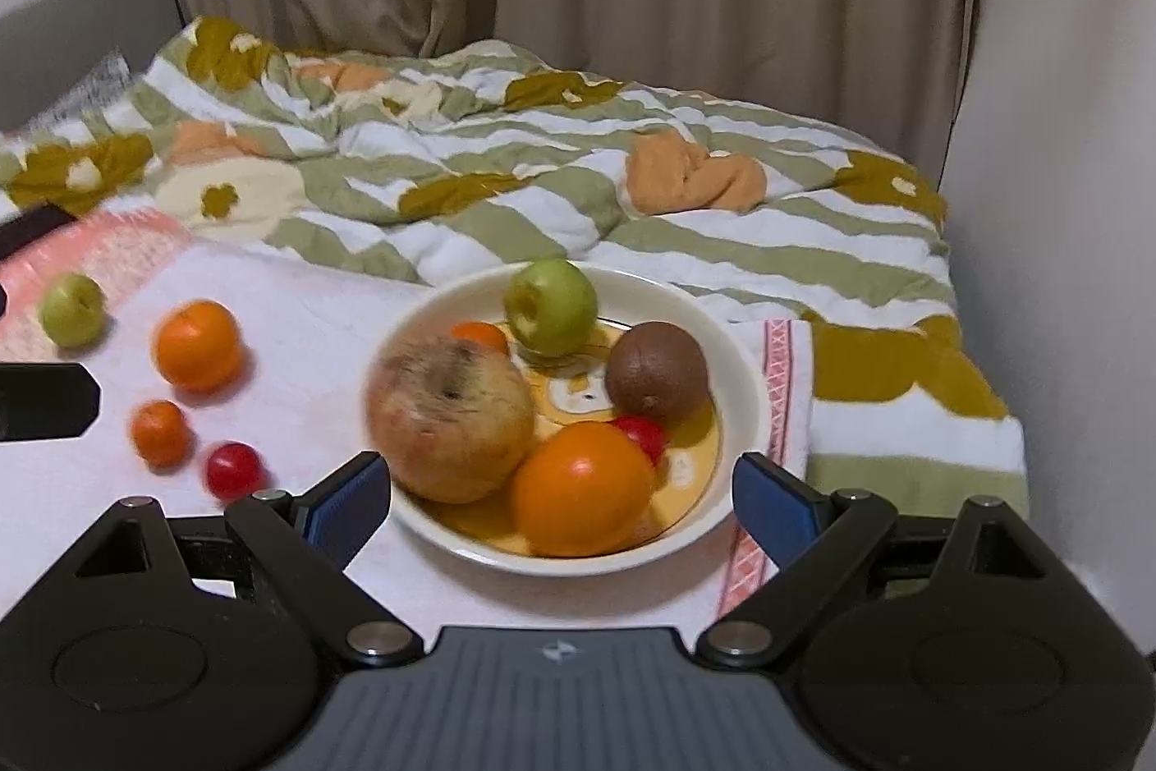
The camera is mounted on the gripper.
Question: Which side of centre, left or right, is the only one the green apple located at (x=72, y=307) is present in?
(A) left
(B) right
Answer: (A)

Question: After turning the printed photo 180 degrees, which side of the big mottled apple located at (x=451, y=429) is the red tomato located at (x=233, y=467) on, right or left?
(A) left
(B) right
Answer: (B)

Question: Suppose the picture is mirrored left-to-right. Is the red tomato located at (x=233, y=467) then to the left or right of the big mottled apple located at (x=451, y=429)?
(A) left
(B) right
Answer: (B)

Question: Plotting raw top-origin pixel (x, y) centers on a standard y-up chart, which point sits nearer the chart's top, the green apple located at (x=72, y=307) or the big mottled apple located at (x=451, y=429)?
(A) the big mottled apple
(B) the green apple
Answer: (A)

